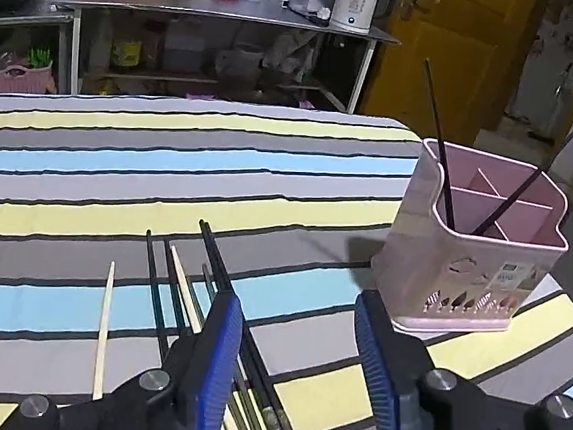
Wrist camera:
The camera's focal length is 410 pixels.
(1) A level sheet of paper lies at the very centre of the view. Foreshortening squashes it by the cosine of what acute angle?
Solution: 53°
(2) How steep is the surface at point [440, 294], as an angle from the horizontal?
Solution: 88°
